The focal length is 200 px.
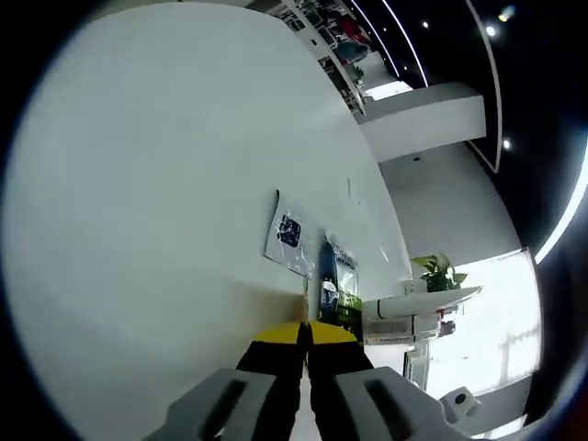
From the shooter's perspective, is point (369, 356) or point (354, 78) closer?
point (369, 356)

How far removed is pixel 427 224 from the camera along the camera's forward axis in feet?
7.834

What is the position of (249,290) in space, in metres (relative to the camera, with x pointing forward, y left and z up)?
(0.118, 0.034, -0.037)

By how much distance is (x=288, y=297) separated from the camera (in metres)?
0.148

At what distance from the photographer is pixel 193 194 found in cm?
9.8

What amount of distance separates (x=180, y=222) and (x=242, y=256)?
0.046 meters

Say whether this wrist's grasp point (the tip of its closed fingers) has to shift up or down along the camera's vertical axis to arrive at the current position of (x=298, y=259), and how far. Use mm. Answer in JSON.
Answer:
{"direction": "up", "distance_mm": 27}

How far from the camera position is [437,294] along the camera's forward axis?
20.0cm

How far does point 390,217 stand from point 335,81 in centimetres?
265.6

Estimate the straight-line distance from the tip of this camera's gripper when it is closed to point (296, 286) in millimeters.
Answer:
36

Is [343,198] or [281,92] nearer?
[281,92]

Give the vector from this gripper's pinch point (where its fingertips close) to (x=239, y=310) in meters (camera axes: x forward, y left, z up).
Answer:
(-0.016, 0.036, 0.004)

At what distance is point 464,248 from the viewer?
1.915 metres

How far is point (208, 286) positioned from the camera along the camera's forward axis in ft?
0.311

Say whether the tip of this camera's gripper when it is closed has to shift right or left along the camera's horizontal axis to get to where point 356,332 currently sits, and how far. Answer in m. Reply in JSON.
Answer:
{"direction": "right", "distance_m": 0.073}

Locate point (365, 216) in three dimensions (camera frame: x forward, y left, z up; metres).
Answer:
(0.403, -0.134, 0.036)

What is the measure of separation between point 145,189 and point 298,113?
239mm

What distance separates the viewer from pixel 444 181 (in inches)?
97.39

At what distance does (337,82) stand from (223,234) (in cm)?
319.9

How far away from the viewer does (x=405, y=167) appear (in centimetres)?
301.6

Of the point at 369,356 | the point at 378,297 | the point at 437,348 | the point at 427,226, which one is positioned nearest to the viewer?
the point at 369,356

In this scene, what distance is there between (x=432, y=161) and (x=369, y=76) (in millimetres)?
3349

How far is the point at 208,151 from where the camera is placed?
0.363ft

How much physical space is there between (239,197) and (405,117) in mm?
2675

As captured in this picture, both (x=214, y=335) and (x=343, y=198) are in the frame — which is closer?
(x=214, y=335)

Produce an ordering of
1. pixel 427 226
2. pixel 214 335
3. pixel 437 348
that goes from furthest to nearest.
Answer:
pixel 427 226 > pixel 437 348 > pixel 214 335

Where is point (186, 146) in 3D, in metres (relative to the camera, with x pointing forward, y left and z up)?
(0.097, 0.072, 0.054)
